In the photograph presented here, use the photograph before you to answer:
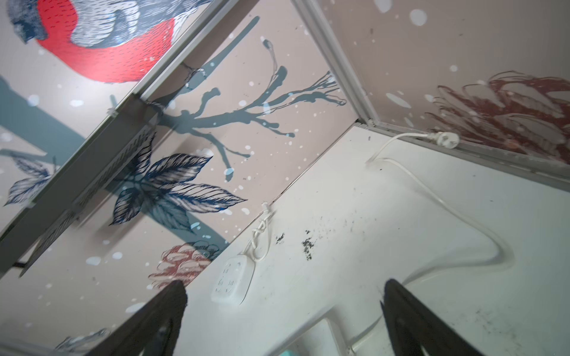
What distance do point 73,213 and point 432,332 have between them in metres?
0.548

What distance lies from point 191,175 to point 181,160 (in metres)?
0.048

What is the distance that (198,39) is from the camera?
0.423 meters

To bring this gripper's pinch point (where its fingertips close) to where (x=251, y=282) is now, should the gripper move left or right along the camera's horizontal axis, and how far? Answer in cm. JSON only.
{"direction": "left", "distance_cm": 7.0}

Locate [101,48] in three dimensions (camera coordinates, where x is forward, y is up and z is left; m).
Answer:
(0.431, 0.254, 0.394)

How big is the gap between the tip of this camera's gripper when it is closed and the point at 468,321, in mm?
231

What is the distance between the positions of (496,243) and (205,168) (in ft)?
1.917

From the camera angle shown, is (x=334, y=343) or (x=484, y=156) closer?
(x=334, y=343)

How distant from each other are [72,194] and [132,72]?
27.2cm

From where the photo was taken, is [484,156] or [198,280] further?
[198,280]

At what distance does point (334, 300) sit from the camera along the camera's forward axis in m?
0.300

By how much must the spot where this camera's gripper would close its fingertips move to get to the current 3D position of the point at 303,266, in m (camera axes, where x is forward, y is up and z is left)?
(0.282, -0.112, -0.038)

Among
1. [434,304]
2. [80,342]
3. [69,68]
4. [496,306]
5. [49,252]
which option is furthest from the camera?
[80,342]

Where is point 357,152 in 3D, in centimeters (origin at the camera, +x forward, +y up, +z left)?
(48.6, 5.2, -17.9)

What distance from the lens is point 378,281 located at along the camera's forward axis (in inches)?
10.91

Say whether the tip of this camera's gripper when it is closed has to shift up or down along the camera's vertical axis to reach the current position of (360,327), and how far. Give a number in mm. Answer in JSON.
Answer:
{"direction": "down", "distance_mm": 133}

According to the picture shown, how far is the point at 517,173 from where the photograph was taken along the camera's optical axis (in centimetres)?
25.2

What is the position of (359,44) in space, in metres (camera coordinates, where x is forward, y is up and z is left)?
(0.416, 0.254, -0.156)

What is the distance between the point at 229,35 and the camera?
470 mm

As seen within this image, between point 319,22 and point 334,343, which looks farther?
point 319,22

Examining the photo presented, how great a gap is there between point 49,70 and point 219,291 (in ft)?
1.882

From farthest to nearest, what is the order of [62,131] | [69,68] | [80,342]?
[80,342], [62,131], [69,68]

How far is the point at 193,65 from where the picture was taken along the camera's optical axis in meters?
0.477

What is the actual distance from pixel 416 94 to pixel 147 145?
2.051 feet

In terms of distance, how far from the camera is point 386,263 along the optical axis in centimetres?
28.5

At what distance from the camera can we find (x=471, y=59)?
0.253 metres

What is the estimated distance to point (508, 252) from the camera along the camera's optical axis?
0.212 m
